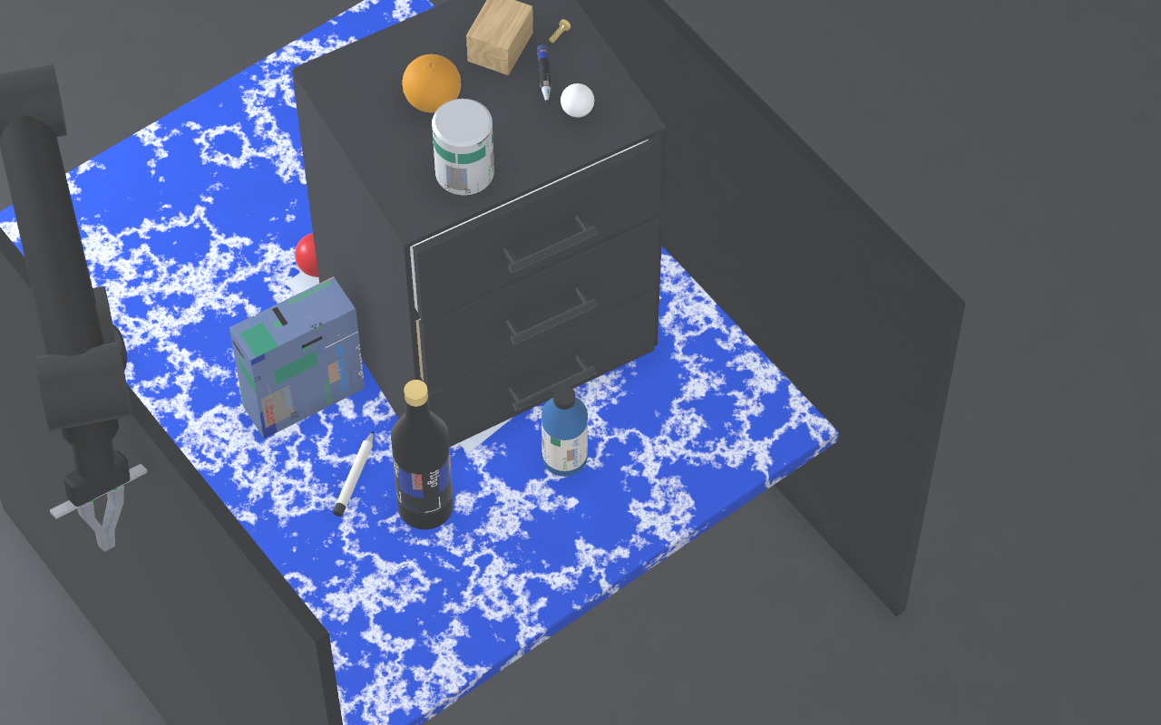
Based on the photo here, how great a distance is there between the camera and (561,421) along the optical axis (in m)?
4.08

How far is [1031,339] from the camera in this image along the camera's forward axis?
5.20 metres

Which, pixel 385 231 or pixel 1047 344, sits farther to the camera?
pixel 1047 344

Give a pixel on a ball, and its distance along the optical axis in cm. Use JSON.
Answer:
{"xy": [577, 100], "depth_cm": 383.8}

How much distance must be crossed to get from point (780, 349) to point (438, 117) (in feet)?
3.72

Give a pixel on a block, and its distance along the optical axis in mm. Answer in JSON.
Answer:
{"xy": [500, 34], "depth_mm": 3874}

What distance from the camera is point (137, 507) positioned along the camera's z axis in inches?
160.02

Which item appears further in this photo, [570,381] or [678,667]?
[678,667]

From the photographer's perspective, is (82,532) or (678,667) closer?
(82,532)

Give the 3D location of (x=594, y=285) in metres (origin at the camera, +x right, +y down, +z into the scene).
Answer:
(0.019, -0.102, 4.056)

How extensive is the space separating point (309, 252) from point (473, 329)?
0.43 m

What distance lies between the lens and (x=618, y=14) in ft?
14.93

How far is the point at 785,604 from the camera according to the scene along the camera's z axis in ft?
16.17

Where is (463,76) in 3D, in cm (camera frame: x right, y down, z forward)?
(-15.0, -36.8, 390.7)

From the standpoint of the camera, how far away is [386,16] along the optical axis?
4.61 metres

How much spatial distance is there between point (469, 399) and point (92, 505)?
567 mm

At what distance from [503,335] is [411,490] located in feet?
0.79

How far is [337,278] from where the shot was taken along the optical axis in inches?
165.39

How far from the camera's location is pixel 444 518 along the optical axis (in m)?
4.14
